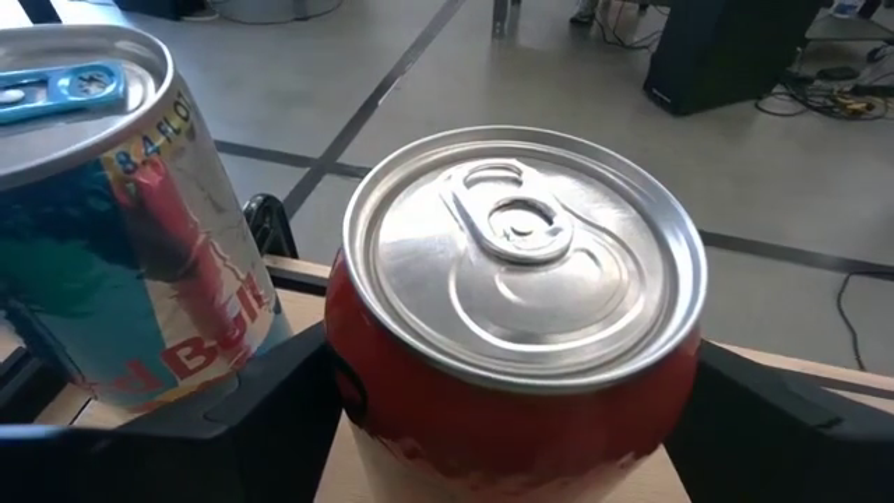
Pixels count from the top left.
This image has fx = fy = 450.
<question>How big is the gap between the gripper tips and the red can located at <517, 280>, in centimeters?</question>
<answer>4.2</answer>
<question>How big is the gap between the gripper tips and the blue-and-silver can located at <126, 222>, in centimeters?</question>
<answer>7.8</answer>
